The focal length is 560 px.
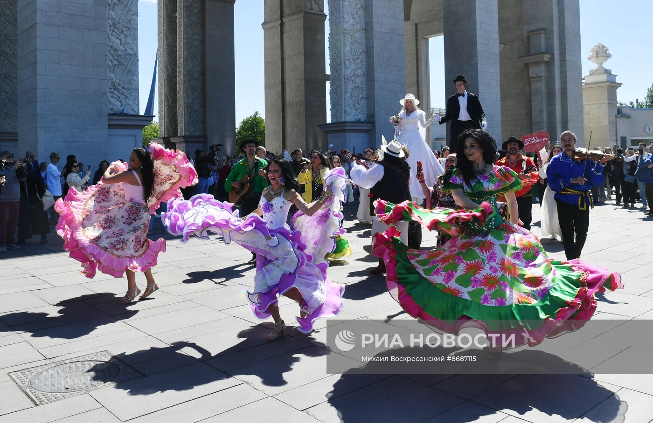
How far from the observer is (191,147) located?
78.1ft

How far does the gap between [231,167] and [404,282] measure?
13.8 m

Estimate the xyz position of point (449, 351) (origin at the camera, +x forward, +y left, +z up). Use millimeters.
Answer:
(4863, -1067, -1208)

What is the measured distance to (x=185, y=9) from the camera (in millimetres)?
23641

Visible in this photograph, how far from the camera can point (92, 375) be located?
14.8ft

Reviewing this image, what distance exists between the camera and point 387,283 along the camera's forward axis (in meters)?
4.50

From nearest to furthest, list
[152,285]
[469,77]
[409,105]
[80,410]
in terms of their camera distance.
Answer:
[80,410] < [152,285] < [409,105] < [469,77]

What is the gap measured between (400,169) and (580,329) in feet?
11.8

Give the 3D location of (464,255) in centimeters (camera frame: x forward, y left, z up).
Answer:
(448, -110, -35)

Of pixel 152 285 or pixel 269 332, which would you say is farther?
pixel 152 285

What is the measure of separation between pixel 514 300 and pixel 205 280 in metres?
5.07

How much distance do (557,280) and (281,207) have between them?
260cm

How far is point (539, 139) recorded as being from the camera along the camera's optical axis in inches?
529

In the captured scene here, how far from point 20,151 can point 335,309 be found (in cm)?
1168

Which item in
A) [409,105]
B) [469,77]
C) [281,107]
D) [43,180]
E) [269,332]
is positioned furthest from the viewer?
[281,107]

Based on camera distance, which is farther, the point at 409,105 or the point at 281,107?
the point at 281,107

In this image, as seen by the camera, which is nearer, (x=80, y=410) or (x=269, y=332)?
(x=80, y=410)

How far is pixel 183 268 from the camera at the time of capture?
9055 mm

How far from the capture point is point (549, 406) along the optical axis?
3727mm

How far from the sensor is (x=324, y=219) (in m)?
5.73

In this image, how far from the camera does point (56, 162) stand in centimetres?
1245

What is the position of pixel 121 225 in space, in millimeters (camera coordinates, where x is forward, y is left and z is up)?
(6949, 2527, -170)

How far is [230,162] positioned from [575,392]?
53.8 feet
